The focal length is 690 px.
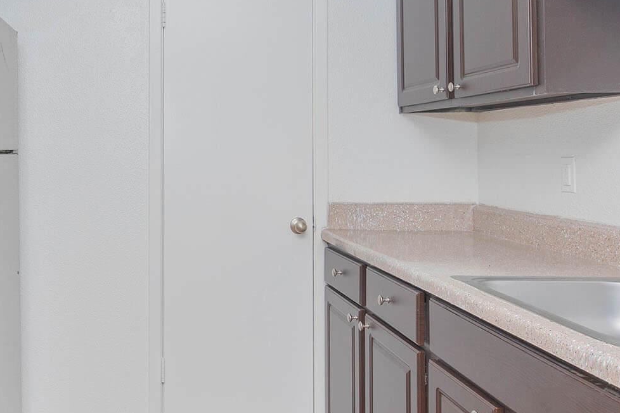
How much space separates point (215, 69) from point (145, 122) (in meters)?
0.37

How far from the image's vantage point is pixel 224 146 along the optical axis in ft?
9.34

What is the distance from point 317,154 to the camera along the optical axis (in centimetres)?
294

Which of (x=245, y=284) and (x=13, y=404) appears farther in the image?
(x=245, y=284)

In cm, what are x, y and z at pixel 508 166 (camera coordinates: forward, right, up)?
(287, 71, 16)

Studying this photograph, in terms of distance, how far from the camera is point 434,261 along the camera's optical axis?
85.8 inches

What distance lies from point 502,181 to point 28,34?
197 cm

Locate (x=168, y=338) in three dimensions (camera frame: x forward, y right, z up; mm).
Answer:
(2868, -596, -548)

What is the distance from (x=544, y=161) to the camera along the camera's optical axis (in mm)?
2646

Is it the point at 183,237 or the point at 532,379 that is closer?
the point at 532,379

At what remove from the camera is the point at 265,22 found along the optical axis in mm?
2854

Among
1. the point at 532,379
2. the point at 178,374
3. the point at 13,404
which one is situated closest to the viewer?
the point at 532,379

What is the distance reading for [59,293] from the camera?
8.98ft

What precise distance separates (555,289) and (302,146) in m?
1.22

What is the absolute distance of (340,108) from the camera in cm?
296

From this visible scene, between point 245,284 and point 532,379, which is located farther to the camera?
point 245,284

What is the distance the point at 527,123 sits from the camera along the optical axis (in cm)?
274

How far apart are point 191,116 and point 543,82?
1.34 metres

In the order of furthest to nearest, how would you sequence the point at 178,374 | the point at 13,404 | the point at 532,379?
the point at 178,374
the point at 13,404
the point at 532,379

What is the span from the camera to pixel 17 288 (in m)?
2.46

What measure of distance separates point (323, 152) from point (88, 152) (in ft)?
3.20

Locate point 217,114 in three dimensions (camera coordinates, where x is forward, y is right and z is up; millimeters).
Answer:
(2830, -388, 383)

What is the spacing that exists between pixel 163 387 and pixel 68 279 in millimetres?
599
